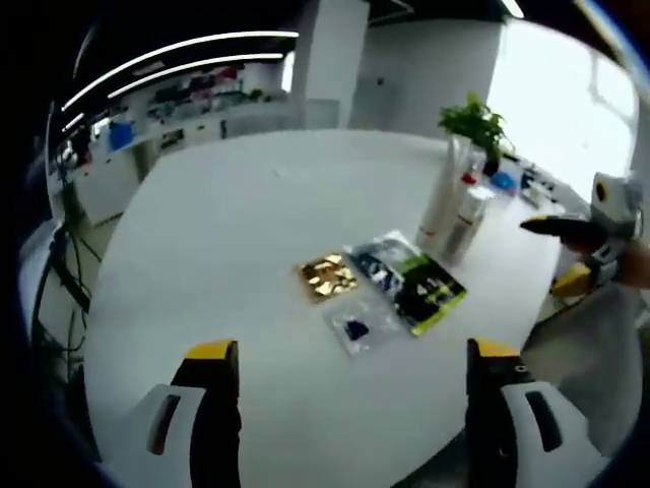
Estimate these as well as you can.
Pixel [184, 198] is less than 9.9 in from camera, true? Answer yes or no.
no
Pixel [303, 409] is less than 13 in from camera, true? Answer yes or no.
yes
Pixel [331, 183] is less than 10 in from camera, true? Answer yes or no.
no
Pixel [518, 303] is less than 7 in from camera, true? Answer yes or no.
no
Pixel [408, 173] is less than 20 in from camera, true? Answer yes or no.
no
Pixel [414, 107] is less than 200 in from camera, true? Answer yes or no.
yes
